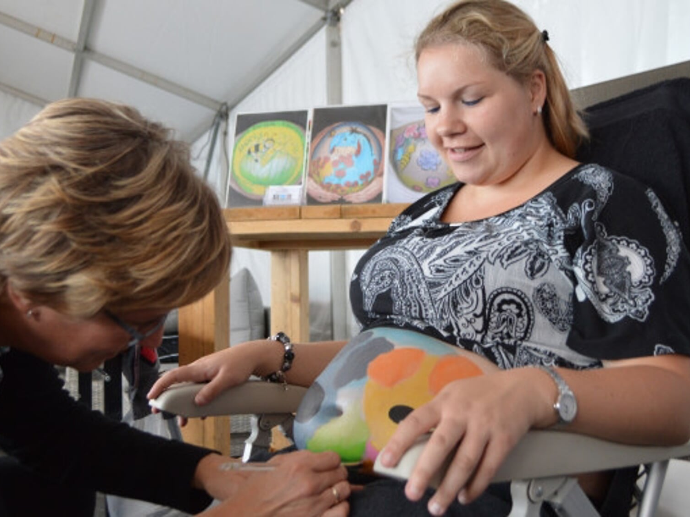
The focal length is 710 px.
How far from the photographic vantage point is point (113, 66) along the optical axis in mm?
4995

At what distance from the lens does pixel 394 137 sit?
1.99 m

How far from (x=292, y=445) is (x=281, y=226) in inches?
32.7

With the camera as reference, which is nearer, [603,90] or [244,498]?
[244,498]

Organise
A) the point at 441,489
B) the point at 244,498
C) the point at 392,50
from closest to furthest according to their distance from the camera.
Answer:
the point at 441,489
the point at 244,498
the point at 392,50

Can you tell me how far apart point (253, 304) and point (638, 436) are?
3445 millimetres

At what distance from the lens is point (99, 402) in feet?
9.68

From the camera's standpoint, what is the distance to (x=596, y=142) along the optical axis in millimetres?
1105

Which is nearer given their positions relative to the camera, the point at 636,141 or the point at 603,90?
the point at 636,141

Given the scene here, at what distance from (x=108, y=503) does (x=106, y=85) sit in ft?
14.5

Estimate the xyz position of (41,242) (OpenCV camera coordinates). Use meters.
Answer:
(-0.28, -0.01, 0.65)

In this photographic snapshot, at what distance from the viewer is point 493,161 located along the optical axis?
1.04 meters

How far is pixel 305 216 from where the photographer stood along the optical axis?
1.79 m

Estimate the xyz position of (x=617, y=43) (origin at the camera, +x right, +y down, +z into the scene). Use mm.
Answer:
(702, -553, 1832)

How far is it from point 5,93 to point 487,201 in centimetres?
736

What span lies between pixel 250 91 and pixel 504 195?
4.07 metres

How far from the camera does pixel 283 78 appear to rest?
4314 millimetres

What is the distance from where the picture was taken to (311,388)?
0.97 metres

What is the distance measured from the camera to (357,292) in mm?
1092

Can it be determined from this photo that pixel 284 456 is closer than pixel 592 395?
No

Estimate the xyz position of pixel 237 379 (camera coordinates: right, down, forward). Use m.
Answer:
(-0.16, 0.18, 1.07)

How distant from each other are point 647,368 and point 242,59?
4007 mm

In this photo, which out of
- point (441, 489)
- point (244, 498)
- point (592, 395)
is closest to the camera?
point (441, 489)
